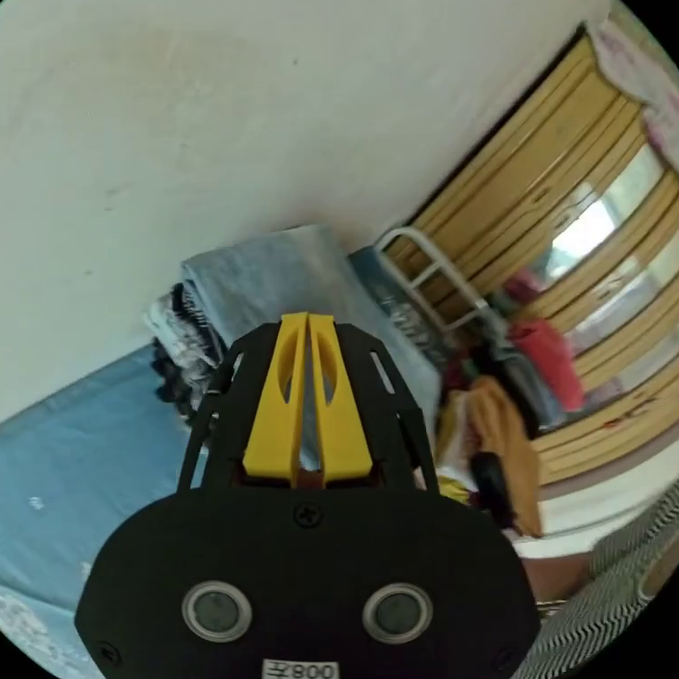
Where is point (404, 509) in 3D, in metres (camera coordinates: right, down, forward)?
(0.016, 0.040, 0.051)

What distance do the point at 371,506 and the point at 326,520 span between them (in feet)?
0.04

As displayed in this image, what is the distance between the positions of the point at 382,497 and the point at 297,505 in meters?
0.02

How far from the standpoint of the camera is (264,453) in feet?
0.21

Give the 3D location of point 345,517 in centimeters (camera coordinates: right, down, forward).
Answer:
(0.2, 4.0, 4.8)

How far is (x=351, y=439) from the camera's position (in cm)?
7.2

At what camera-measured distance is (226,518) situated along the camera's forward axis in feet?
0.14

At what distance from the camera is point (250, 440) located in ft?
0.22

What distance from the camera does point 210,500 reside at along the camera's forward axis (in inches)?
1.83

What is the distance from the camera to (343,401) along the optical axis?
0.08 m

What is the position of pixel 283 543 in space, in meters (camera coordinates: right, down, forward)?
(-0.010, 0.043, 0.042)

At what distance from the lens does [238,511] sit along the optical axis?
0.151 feet

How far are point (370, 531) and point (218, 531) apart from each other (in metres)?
0.03

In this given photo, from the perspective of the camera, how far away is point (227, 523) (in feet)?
0.14

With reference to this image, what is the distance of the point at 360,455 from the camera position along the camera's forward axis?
0.07 m
